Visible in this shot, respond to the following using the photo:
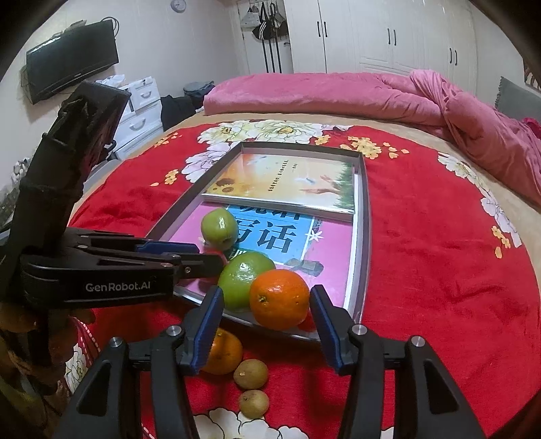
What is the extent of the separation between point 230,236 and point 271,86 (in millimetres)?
701

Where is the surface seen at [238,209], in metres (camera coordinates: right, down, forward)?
(-0.039, -0.035, 0.267)

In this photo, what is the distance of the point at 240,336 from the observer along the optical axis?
15.7 centimetres

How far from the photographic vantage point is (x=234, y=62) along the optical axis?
7.622 feet

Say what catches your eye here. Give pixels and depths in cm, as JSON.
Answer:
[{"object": "pink quilt", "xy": [338, 94], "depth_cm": 53.7}]

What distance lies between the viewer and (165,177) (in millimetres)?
348

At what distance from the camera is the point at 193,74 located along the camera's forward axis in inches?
69.68

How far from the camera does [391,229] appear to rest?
0.211 metres

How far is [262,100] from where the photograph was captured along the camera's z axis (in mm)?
619

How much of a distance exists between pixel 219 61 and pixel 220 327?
3.190 metres

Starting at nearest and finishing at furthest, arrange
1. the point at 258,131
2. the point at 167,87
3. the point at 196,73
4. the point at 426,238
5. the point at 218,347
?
the point at 218,347, the point at 426,238, the point at 258,131, the point at 167,87, the point at 196,73

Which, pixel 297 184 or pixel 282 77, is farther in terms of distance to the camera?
pixel 282 77

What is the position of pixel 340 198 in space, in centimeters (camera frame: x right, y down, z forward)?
(9.1, -4.8, 24.8)

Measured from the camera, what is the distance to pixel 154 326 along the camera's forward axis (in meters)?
0.166

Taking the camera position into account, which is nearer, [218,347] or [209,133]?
[218,347]

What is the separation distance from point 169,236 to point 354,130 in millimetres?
434

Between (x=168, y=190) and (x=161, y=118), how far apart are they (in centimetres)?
142.0

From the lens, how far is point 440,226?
0.198 metres
